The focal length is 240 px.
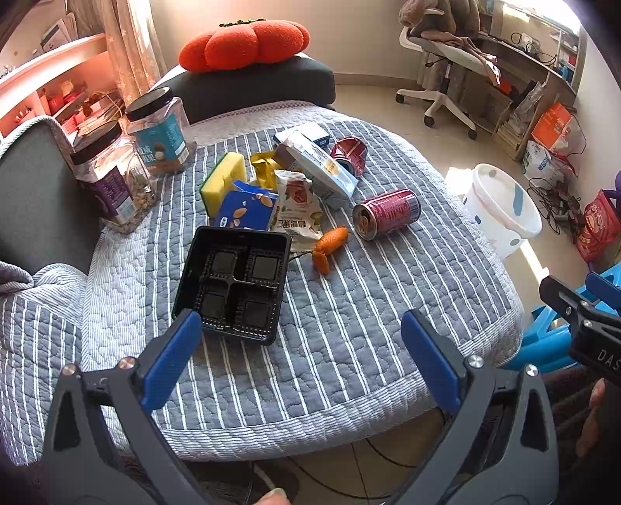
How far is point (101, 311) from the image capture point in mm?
240

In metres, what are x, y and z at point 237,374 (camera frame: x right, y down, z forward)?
(-0.064, 0.134, 0.215)

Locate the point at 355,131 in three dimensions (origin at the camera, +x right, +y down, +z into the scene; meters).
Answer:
(0.119, -0.240, 0.461)

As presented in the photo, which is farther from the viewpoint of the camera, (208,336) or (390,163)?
(390,163)

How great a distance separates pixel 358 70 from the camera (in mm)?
1359

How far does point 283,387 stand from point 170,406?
129 mm

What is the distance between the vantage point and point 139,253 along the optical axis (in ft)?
0.98

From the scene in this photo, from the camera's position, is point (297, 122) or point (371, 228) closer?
point (371, 228)

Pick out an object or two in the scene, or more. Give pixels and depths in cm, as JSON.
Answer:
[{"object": "yellow sponge", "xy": [225, 177], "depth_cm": 30.1}, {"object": "black plastic tray", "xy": [232, 285], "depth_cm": 24.1}, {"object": "orange pumpkin cushion", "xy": [244, 42], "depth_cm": 38.2}, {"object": "striped grey quilted seat", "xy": [349, 310], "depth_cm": 25.3}, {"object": "crushed red can", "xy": [349, 152], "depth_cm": 36.8}, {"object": "blue carton", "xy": [246, 209], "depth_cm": 29.0}]

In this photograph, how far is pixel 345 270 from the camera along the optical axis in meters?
0.28

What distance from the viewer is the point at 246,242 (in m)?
0.27

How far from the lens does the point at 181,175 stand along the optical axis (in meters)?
0.39

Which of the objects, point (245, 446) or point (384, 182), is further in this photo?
point (384, 182)

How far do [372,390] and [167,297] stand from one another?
0.26 metres

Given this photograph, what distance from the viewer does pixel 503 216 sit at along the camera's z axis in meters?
0.28

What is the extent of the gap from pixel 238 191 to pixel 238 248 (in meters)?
0.08

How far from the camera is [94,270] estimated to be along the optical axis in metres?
0.27

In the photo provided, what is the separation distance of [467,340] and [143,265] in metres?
0.44
